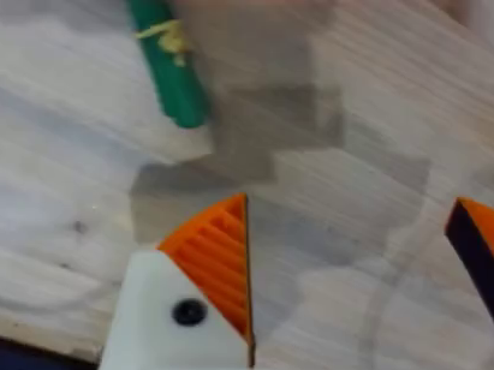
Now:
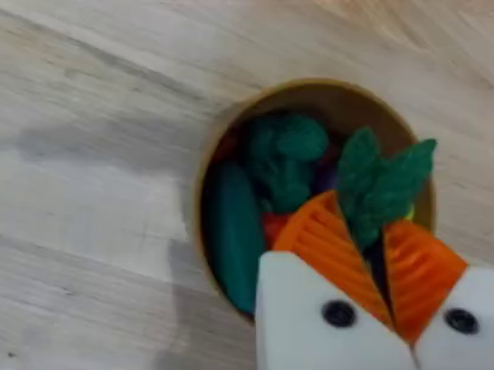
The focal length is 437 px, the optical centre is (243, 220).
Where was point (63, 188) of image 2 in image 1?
out of view
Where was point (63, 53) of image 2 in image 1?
out of view
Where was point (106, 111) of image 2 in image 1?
out of view
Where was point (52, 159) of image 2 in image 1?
out of view
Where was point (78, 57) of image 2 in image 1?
out of view
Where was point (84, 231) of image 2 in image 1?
out of view
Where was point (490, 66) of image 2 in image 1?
out of view
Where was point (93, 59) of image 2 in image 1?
out of view
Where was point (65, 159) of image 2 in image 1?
out of view
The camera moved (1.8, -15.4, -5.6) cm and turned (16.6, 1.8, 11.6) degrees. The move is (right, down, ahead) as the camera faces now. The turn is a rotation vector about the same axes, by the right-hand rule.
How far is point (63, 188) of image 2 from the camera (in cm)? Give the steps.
Same point in image 1: out of view, so can't triangulate
Depth by eye ≈ 29.9 cm
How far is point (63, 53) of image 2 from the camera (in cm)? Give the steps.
Same point in image 1: out of view, so can't triangulate
Depth by eye ≈ 30.3 cm
